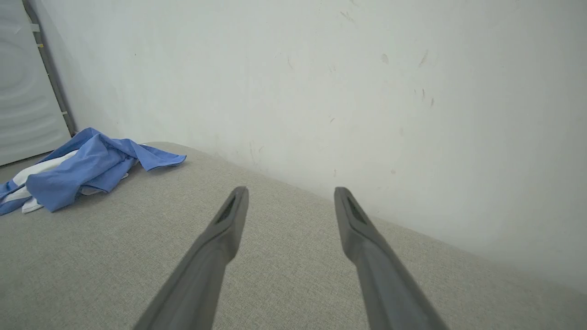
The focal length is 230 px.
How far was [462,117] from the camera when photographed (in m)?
0.380

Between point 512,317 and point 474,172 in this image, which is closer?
point 512,317

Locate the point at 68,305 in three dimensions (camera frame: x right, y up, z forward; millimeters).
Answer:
(-233, -147, 221)

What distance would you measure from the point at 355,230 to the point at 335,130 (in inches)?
17.70

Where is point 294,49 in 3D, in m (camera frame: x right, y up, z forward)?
(0.005, 0.249, 0.487)

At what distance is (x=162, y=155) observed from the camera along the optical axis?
50.8 centimetres

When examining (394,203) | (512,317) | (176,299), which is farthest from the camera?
(394,203)

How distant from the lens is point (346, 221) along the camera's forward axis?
0.086m

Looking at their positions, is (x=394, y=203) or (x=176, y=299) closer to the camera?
(x=176, y=299)

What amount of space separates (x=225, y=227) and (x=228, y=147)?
0.674 meters

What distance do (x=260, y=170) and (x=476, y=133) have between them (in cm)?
52.3

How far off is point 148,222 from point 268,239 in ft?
0.579

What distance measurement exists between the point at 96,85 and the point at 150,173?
0.980m

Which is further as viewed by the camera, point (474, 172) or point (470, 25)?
point (474, 172)

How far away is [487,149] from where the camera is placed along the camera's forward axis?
1.241ft

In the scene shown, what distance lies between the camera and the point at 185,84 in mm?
718

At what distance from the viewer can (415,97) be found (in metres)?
0.405

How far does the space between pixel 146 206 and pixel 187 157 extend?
0.676ft

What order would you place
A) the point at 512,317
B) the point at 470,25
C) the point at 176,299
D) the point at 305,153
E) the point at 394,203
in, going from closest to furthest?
the point at 176,299 < the point at 512,317 < the point at 470,25 < the point at 394,203 < the point at 305,153

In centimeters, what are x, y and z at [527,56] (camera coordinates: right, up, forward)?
(34.1, 15.7, 30.7)

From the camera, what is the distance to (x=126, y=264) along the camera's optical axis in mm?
263

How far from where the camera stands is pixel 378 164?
491mm

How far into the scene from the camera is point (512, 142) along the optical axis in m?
0.357
